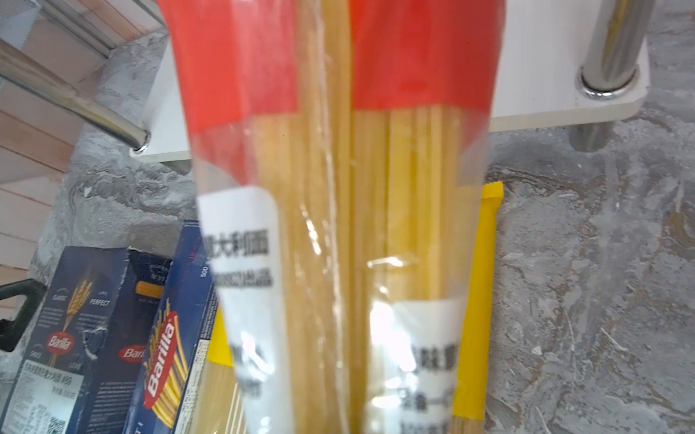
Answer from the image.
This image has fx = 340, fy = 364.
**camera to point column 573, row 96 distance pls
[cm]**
Roughly 21 cm from the viewpoint.

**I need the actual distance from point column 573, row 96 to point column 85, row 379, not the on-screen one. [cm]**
45 cm or so.

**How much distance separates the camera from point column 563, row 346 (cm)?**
Close to 22 cm.

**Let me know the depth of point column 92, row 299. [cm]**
Its depth is about 35 cm.

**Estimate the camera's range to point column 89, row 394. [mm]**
Depth: 311 mm.

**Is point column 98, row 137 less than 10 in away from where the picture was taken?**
No.

